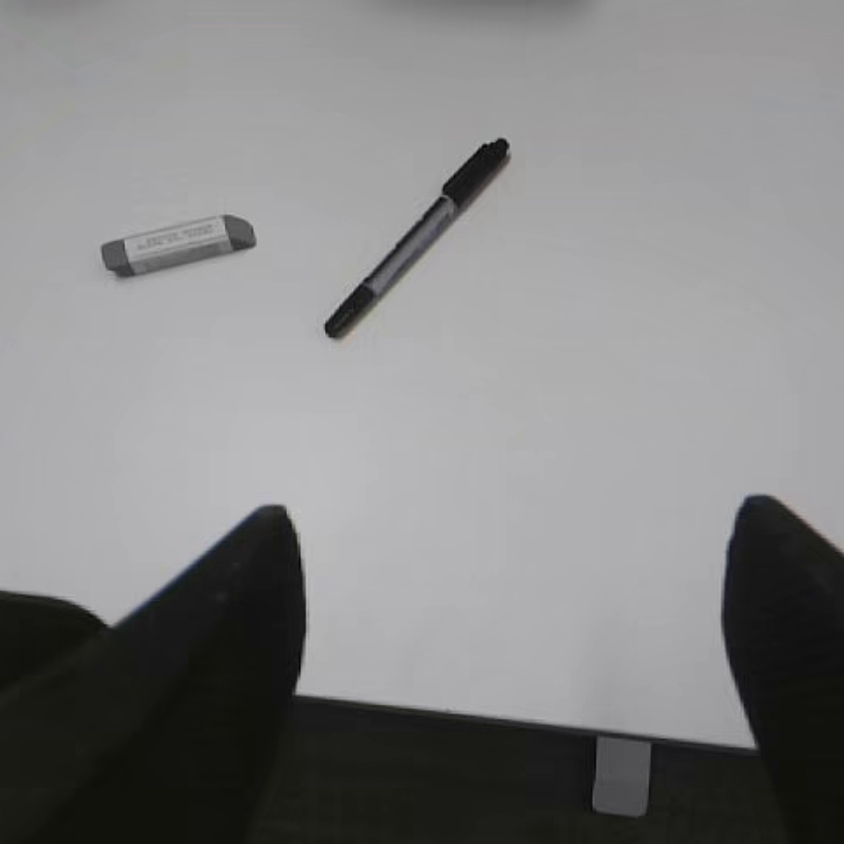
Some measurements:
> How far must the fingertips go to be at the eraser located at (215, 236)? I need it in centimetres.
31.9 cm
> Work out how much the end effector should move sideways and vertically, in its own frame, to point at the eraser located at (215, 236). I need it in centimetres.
left by 13.3 cm / down by 2.6 cm
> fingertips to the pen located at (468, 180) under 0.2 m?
no
